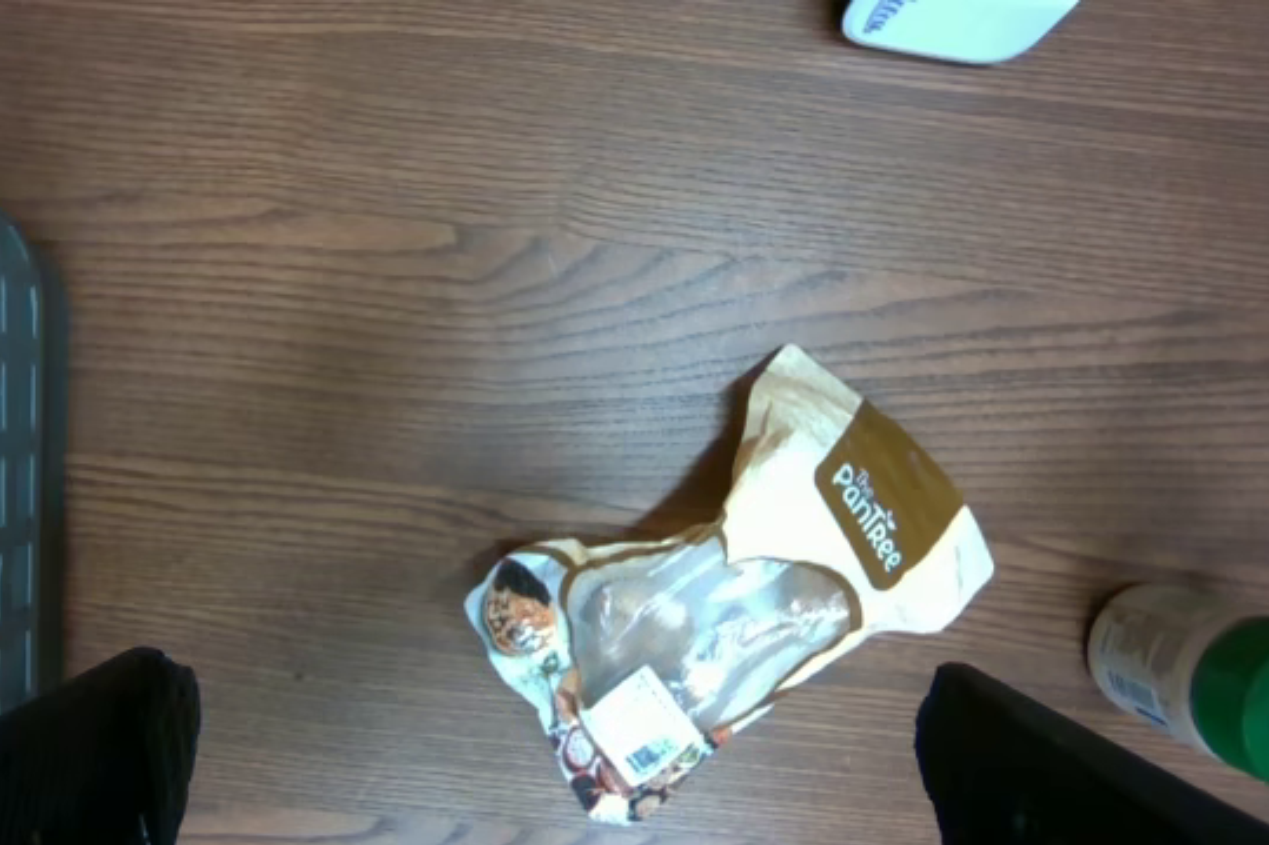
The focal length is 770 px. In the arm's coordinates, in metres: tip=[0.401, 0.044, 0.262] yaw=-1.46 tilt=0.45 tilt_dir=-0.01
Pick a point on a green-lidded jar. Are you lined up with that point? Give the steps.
Green-lidded jar: at (1194, 657)
Where the gripper would land: (517, 491)
Gap right in the image ~ 0.288 m
Gap up in the image ~ -0.064 m
Image right, in the arm's axes = (cos(yaw), sin(yaw)) = (cos(-1.46), sin(-1.46)) = (0.111, -0.994)
Image up, in the arm's axes = (-sin(yaw), cos(yaw)) = (0.994, 0.111)
Move = gap right * image right + gap up * image up = 0.288 * (0.111, -0.994) + (-0.064) * (0.994, 0.111) = (-0.032, -0.293) m
New position = tip + move = (0.401, 0.044) + (-0.032, -0.293) = (0.369, -0.249) m
Length of the move = sqrt((-0.032)**2 + (-0.293)**2) = 0.295 m
Lined up (within 0.02 m)? 0.295 >= 0.02, so no
